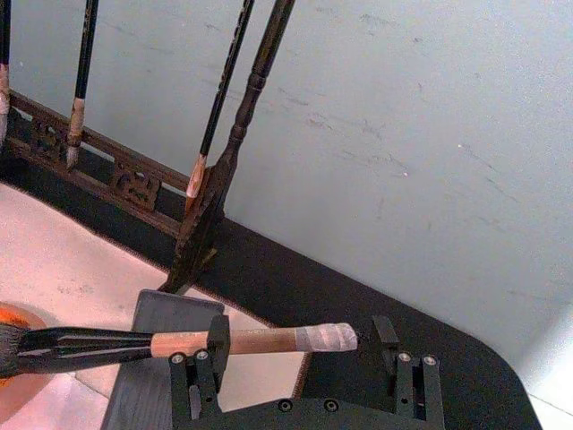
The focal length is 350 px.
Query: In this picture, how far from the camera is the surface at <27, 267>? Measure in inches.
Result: 11.9 inches.
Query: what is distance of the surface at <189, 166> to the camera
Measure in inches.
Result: 19.2 inches.
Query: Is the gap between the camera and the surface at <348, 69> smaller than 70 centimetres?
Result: Yes.
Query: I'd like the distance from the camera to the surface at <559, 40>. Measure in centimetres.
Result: 33.2 centimetres.
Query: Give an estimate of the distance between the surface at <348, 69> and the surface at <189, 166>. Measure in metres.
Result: 0.244 metres.
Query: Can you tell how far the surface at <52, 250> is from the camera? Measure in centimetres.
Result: 32.5 centimetres.
